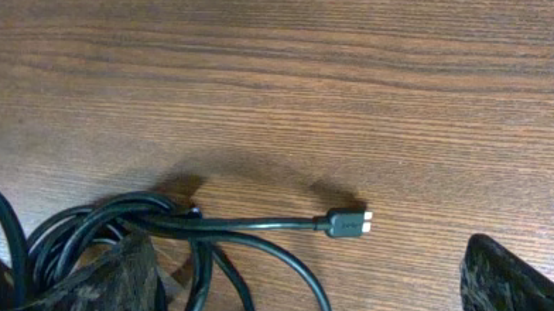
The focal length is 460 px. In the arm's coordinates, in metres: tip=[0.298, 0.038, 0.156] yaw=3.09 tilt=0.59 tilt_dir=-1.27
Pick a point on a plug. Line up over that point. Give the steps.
Plug: at (345, 221)
Where the gripper would land: (377, 198)
Error right in the image: about -0.015 m
Error up in the image: about -0.011 m
Image right, in the arm's axes = (cos(yaw), sin(yaw)) = (cos(3.09), sin(3.09)) = (-0.999, 0.052)
Image up, in the arm's axes = (-sin(yaw), cos(yaw)) = (-0.052, -0.999)
Move = error right * image right + error up * image up = -0.015 * (-0.999, 0.052) + (-0.011) * (-0.052, -0.999) = (0.016, 0.010) m
Target = tip + move = (0.298, 0.038) + (0.016, 0.010) = (0.314, 0.048) m
Length of the move = sqrt(0.016^2 + 0.010^2) = 0.019 m
Lined up already (within 0.02 m)? 0.019 < 0.02, so yes
